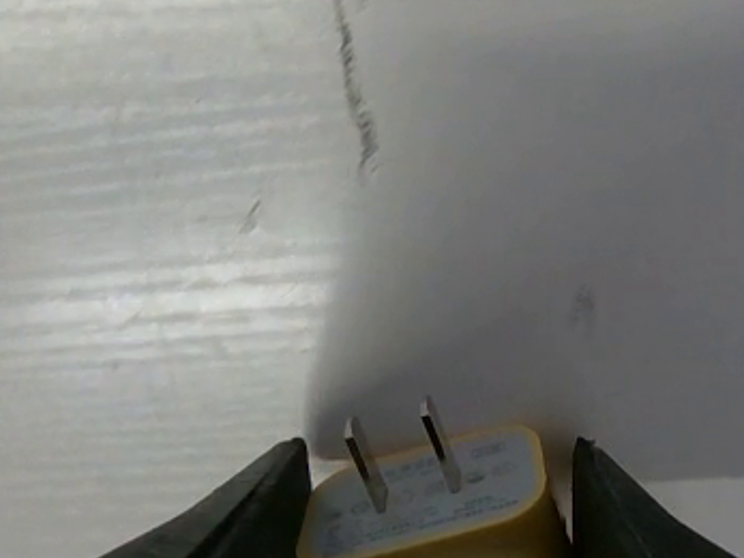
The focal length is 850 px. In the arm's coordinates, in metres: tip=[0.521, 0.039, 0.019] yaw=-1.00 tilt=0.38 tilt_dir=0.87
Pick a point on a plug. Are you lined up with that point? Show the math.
Plug: at (436, 552)
Spot straight below the gripper: (439, 460)
Error right in the image ~ 0.005 m
Error up in the image ~ 0.005 m (measured parallel to the ground, though from here the point appears below the landing spot)
Image right, in the arm's axes = (cos(yaw), sin(yaw)) = (cos(-1.00), sin(-1.00)) = (0.540, -0.841)
Image up, in the arm's axes = (-sin(yaw), cos(yaw)) = (0.841, 0.540)
Move = error right * image right + error up * image up = 0.005 * (0.540, -0.841) + 0.005 * (0.841, 0.540) = (0.007, -0.002) m
Goal = tip + move = (0.521, 0.039) + (0.007, -0.002) = (0.528, 0.037) m
Length of the move = sqrt(0.007**2 + (-0.002)**2) = 0.007 m
Lined up (within 0.02 m)? 0.007 < 0.02, so yes
